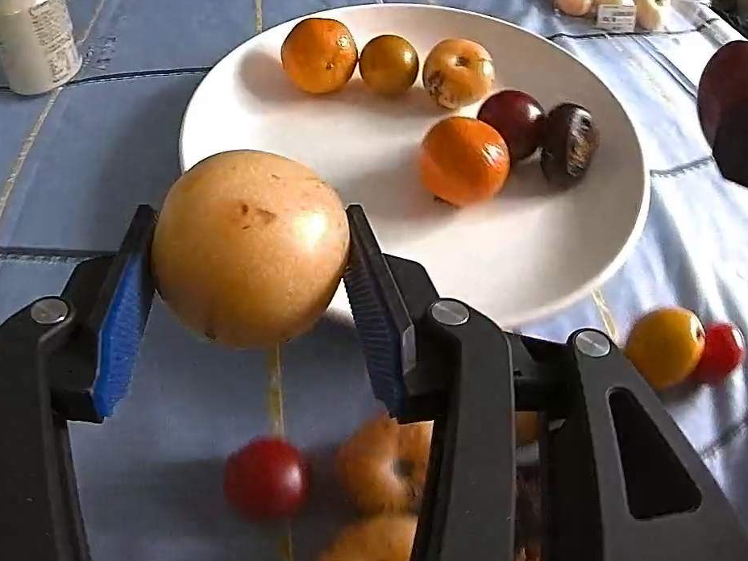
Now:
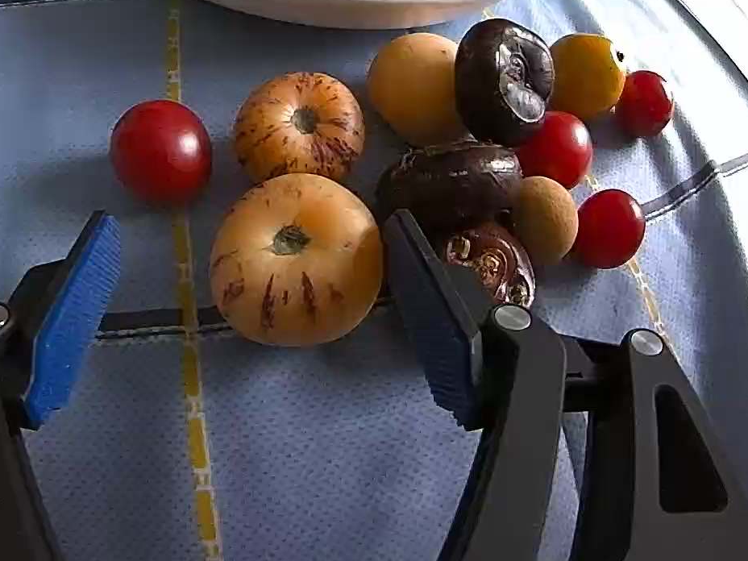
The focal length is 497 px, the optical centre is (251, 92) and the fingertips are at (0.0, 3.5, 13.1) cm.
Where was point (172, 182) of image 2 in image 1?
[276, 506]
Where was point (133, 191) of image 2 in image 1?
[241, 510]
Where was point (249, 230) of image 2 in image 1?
out of view
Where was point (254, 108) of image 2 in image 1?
[357, 459]
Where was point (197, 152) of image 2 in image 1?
[300, 482]
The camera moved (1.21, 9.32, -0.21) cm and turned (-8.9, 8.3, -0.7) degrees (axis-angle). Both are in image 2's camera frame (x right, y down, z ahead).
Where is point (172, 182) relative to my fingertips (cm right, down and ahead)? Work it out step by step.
In image 1: (276, 506)
Lens distortion: too large to triangulate
Depth by eye ≈ 14.3 cm
Right of the camera = (x - centre x) * depth / focal length = (172 - 251) * 14.3 / 497 = -2.3 cm
Down from the camera = (y - centre y) * depth / focal length = (182 - 92) * 14.3 / 497 = 2.6 cm
From the fingertips = (right, down, depth) - fingertips = (-2.3, 2.6, 14.3) - (0.0, 3.5, 13.1) = (-2.3, -0.9, 1.2) cm
Would the fingertips close on that exact spot? maybe
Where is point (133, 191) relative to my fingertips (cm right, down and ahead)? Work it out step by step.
In image 1: (241, 510)
Lens distortion: too large to triangulate
Depth by eye ≈ 14.5 cm
Right of the camera ≈ -3.6 cm
Down from the camera ≈ 3.0 cm
From the fingertips = (right, down, depth) - fingertips = (-3.6, 3.0, 14.5) - (0.0, 3.5, 13.1) = (-3.6, -0.5, 1.4) cm
Would the fingertips close on that exact spot? no
